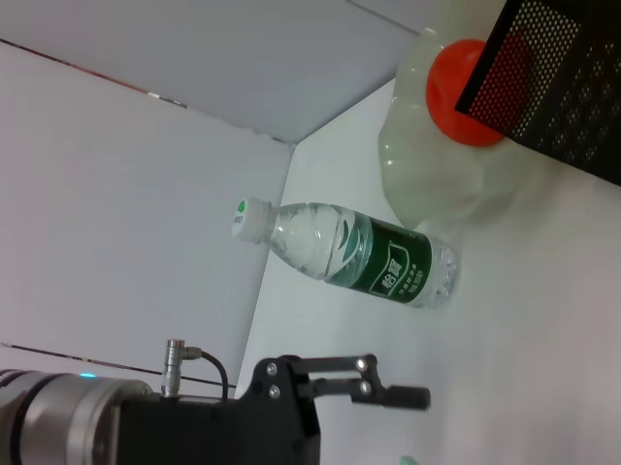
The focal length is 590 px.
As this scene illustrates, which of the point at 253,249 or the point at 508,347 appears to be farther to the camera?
the point at 253,249

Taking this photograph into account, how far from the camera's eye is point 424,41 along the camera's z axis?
514 mm

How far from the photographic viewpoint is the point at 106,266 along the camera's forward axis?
0.852 m

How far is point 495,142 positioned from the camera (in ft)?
1.493

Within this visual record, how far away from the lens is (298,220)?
1.407ft

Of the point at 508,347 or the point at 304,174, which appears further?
the point at 304,174

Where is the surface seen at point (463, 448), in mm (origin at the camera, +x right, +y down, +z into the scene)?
(100, 146, 403)

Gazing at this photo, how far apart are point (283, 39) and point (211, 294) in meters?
0.416

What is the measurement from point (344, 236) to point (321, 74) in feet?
1.173

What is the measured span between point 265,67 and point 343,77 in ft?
0.329

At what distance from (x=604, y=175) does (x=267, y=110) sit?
63.5 centimetres

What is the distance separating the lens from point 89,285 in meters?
0.842

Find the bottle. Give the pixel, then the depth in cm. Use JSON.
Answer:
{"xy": [340, 255], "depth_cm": 42.9}

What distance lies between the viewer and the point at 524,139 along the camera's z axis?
26.6cm

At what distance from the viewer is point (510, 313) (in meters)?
0.398

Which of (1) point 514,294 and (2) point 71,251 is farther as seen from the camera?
(2) point 71,251

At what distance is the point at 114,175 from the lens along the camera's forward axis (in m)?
0.866

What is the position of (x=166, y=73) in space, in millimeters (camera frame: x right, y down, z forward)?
(-207, -222, 815)

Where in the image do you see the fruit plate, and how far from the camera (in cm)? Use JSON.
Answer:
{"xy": [427, 164], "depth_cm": 50.4}
